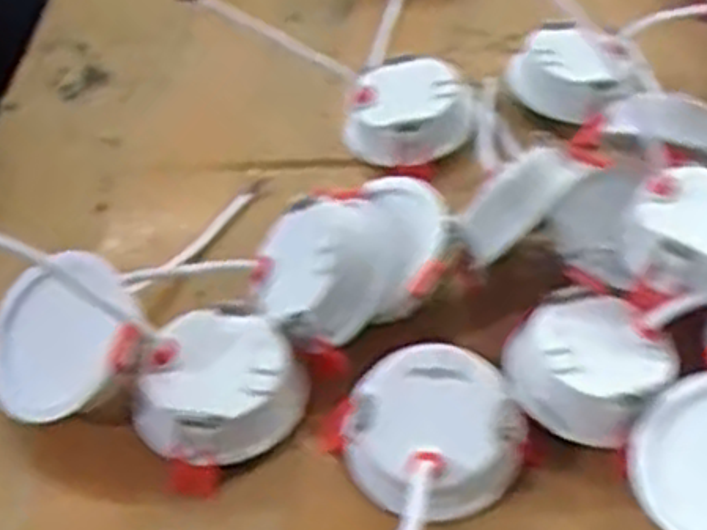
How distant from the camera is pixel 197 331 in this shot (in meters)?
0.458

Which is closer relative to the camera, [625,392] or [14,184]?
[625,392]

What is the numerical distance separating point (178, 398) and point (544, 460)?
156 mm

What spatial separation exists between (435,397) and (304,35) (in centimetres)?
30.9

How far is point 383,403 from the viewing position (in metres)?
0.421

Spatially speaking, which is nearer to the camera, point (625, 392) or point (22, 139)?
point (625, 392)

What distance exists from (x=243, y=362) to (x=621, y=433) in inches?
6.31

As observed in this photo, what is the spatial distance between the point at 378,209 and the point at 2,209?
24.0 cm

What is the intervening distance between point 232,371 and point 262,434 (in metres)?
0.029

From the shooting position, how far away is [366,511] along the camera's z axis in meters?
0.421

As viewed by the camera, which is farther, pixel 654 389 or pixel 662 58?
pixel 662 58

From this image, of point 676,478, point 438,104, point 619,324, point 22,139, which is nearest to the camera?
point 676,478

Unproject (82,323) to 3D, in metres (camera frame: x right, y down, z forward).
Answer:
(-0.119, 0.025, 0.464)

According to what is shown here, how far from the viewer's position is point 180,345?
452 millimetres

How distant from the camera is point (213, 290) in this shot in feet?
1.701

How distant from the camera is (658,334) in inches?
17.01

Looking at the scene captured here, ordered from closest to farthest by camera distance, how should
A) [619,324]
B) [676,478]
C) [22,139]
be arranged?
1. [676,478]
2. [619,324]
3. [22,139]

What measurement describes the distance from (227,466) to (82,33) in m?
0.342

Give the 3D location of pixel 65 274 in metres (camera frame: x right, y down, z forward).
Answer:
(-0.127, 0.004, 0.463)

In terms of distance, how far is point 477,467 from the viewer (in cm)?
40.7

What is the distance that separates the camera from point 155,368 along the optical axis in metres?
0.448

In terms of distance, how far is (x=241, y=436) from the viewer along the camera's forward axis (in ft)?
1.432

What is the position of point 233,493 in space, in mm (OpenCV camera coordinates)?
(-49, 94, 435)
